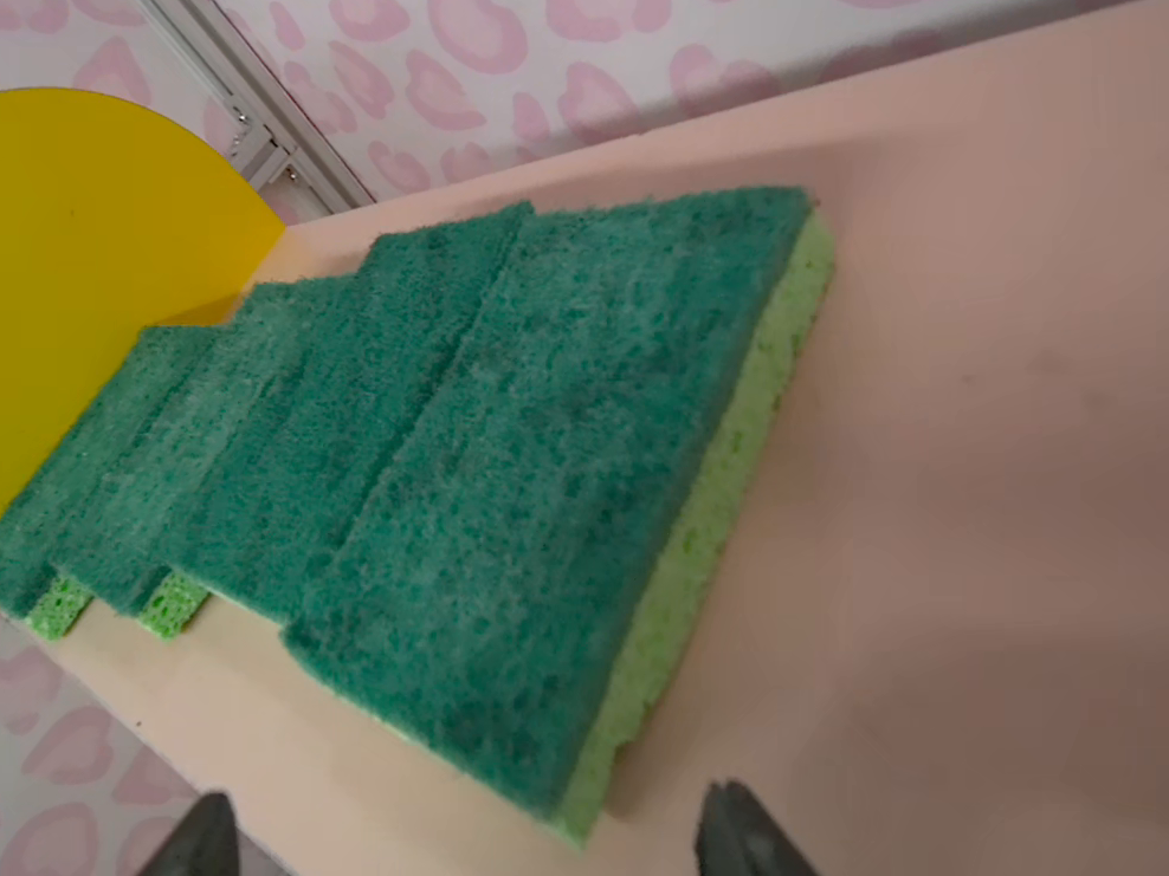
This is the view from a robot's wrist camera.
What's the depth of the green sponge at (478, 591) in this frame? Reply in plain English.
Answer:
The green sponge at (478, 591) lies at roughly 13.5 cm from the camera.
What's the span of the green sponge at (478, 591) along its longest direction? Reply in plain English.
Answer:
The longest measurement of the green sponge at (478, 591) is around 10.9 cm.
